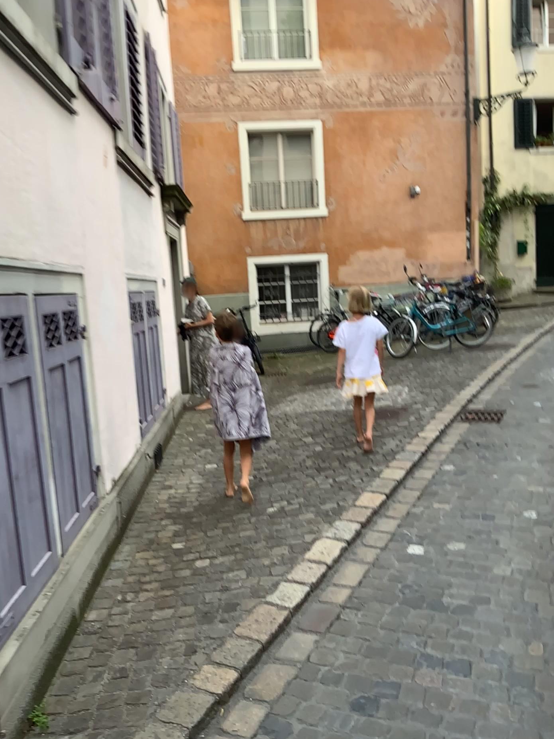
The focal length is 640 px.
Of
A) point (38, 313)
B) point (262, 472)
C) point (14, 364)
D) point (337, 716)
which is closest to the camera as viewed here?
point (337, 716)

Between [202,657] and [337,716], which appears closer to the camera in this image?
[337,716]

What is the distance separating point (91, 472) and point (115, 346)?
40.3 inches

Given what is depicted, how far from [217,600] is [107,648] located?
516 millimetres

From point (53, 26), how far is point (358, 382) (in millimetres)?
3104

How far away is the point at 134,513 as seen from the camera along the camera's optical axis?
4137 mm

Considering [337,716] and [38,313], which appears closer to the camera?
[337,716]

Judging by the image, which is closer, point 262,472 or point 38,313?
point 38,313

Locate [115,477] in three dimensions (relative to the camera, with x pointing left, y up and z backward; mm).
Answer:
(980, -660, -3883)

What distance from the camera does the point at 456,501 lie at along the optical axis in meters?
3.84

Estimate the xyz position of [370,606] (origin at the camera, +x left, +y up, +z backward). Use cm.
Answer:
(-40, -102, -275)

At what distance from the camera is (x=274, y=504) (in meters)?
4.00

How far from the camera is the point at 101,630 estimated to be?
8.89 feet

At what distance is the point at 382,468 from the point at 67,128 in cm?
287

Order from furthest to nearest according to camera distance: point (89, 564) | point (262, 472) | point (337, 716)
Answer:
point (262, 472) > point (89, 564) > point (337, 716)

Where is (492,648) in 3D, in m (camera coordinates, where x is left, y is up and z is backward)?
(-0.82, -1.06, -2.43)

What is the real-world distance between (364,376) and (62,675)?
3.16 metres

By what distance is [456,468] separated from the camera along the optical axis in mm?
4396

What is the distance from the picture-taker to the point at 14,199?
2405mm

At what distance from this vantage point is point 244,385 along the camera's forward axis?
4.05 metres

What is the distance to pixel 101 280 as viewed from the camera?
3802 millimetres

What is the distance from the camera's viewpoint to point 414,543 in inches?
131

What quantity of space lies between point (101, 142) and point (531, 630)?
3553mm
